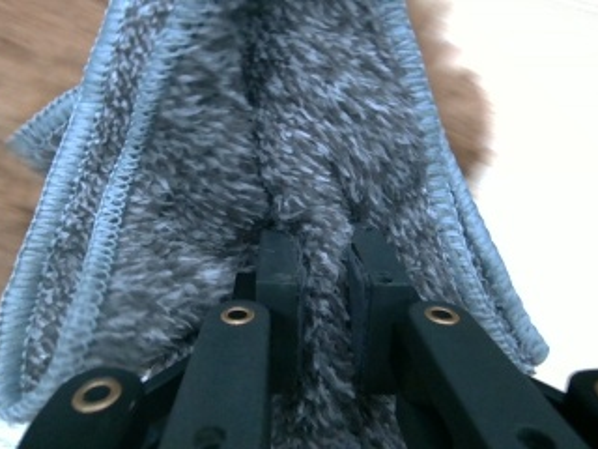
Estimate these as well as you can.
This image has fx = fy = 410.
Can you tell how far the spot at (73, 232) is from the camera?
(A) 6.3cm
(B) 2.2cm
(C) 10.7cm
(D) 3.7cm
(C)
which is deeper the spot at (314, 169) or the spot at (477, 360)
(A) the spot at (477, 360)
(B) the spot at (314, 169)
(B)
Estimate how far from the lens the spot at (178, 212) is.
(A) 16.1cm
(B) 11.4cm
(B)
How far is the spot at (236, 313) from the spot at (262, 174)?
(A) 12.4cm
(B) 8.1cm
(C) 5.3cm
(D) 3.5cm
(C)
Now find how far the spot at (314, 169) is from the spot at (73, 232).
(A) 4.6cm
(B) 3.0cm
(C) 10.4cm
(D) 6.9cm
(D)
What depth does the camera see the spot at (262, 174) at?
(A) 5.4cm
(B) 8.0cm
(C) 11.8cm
(C)
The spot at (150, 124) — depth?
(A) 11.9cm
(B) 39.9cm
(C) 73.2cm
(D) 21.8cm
(A)
